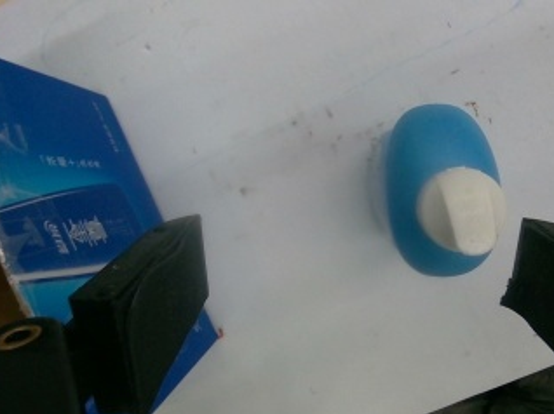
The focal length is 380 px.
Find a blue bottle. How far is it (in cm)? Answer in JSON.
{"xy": [443, 202], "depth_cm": 14.1}
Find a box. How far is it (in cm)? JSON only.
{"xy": [51, 181], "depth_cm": 23.2}
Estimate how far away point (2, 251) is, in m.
0.183
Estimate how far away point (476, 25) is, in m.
0.317
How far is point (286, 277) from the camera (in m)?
0.344
